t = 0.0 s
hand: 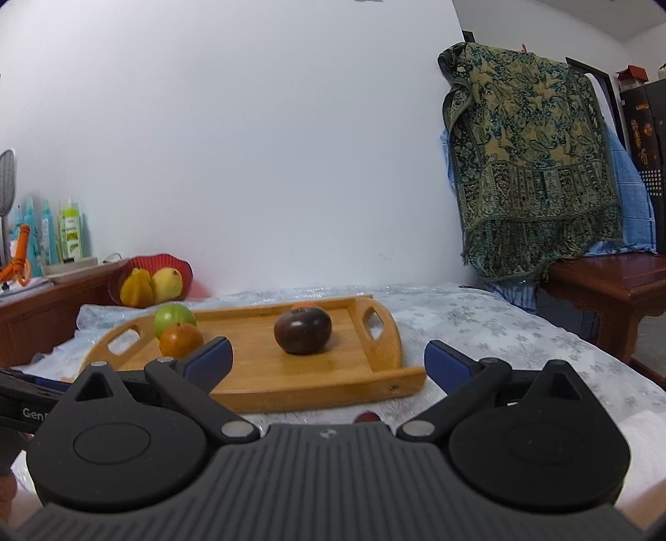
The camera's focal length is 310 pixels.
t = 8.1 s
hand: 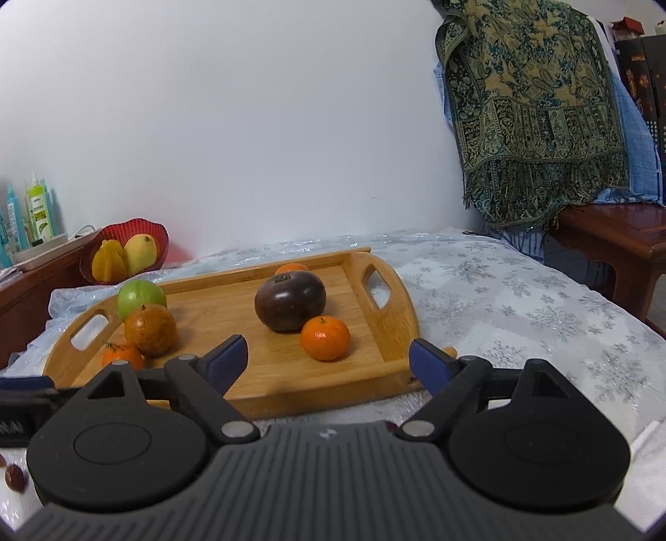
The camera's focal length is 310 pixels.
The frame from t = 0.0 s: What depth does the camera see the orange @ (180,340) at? The orange @ (180,340) sits about 307 mm away.
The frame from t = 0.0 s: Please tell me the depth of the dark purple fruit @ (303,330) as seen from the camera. Maybe 327 mm.
